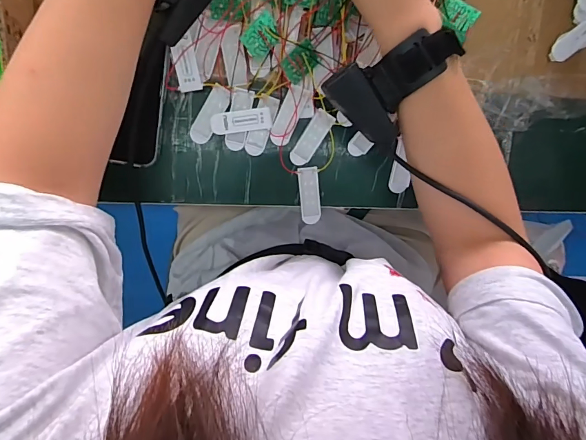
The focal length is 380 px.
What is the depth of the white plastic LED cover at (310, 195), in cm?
39.1
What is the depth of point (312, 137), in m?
0.376
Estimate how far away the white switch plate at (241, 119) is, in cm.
36.6
